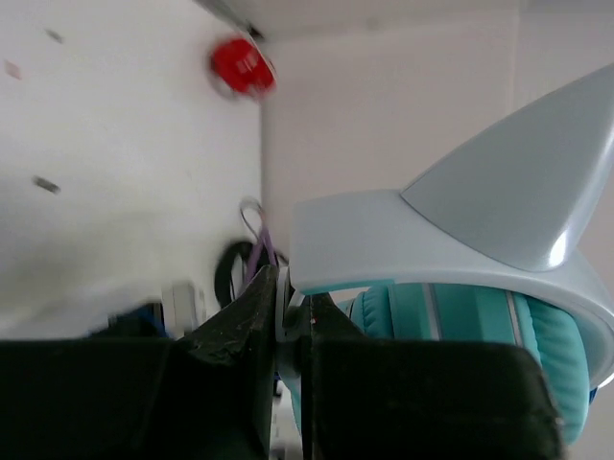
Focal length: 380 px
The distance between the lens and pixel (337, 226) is 103 mm.
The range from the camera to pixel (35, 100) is 408 mm.
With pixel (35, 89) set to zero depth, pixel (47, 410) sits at -377 mm.
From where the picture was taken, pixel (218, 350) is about 71 mm away.
